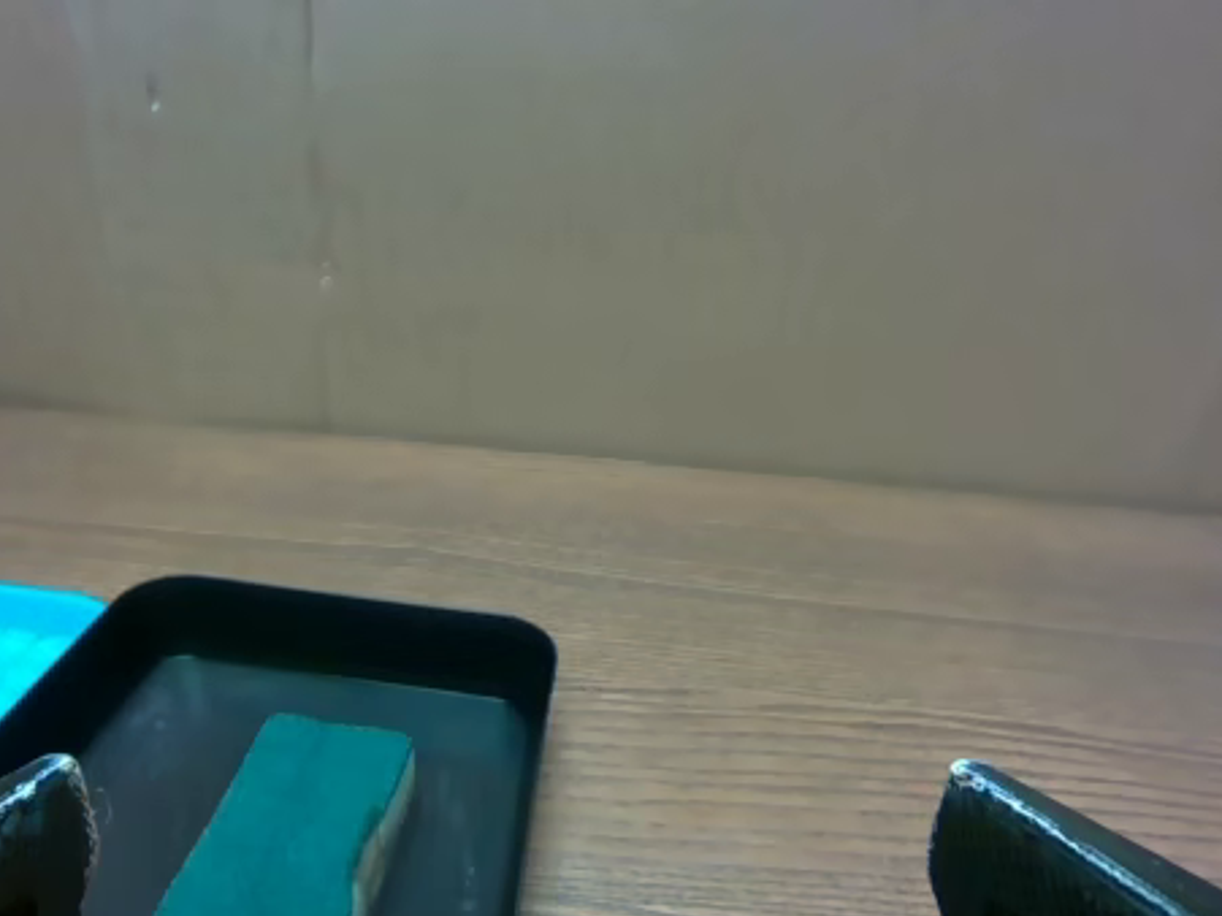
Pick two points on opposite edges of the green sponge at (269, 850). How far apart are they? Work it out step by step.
True size ~ 5.6 cm
Edge pixels: (208, 829), (377, 887)
Size in the image = sqrt((377 - 208)**2 + (887 - 829)**2) = 179 px
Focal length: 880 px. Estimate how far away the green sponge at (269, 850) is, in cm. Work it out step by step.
Distance = focal length * true size / size in the image = 880 * 5.6 / 179 = 27.5 cm
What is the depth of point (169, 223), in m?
0.574
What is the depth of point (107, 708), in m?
0.357
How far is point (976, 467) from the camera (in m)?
0.586
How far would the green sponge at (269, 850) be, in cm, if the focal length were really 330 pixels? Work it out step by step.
Distance = focal length * true size / size in the image = 330 * 5.6 / 179 = 10.3 cm
